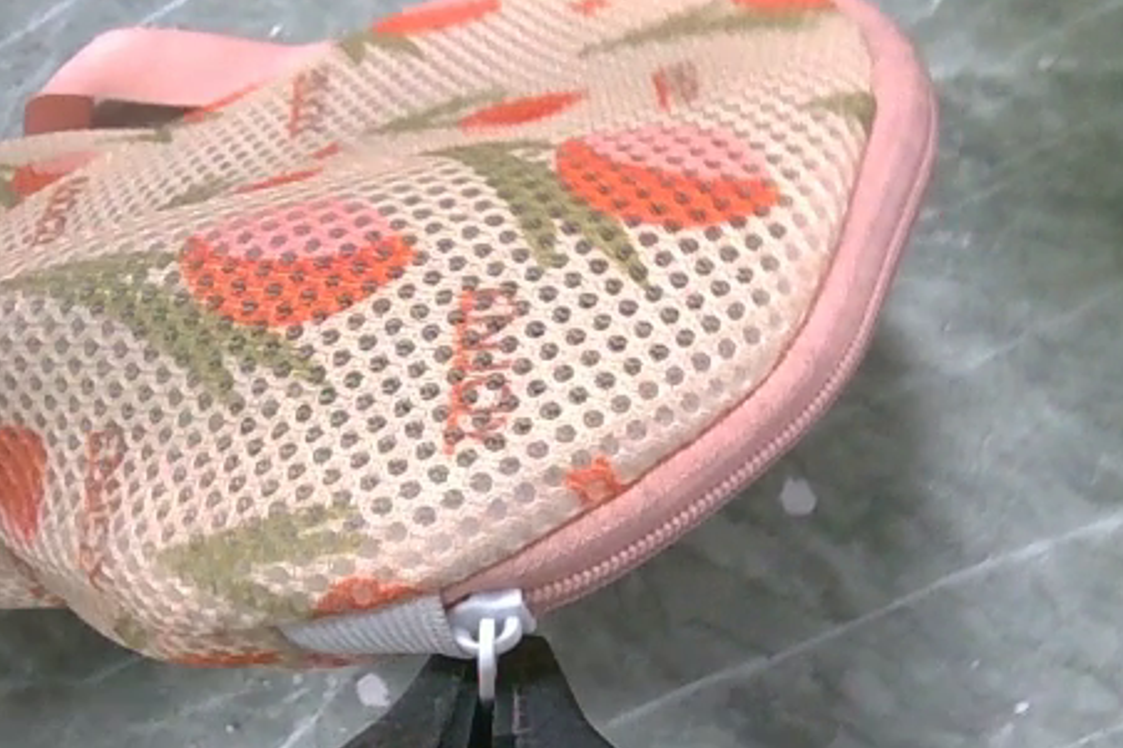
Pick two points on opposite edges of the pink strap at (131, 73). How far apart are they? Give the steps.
Real size ≈ 7.2 cm
Edges: (43, 89), (293, 44)
Apparent size = sqrt((293 - 43)^2 + (89 - 44)^2) = 254 px
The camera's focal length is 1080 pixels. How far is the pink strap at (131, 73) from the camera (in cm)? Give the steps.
Distance from the camera = focal length * real size / apparent size = 1080 * 7.2 / 254 = 30.6 cm
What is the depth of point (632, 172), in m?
0.128
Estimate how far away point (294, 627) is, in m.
0.122
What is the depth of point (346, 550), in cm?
11.8
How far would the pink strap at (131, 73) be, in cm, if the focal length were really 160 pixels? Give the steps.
Distance from the camera = focal length * real size / apparent size = 160 * 7.2 / 254 = 4.5 cm
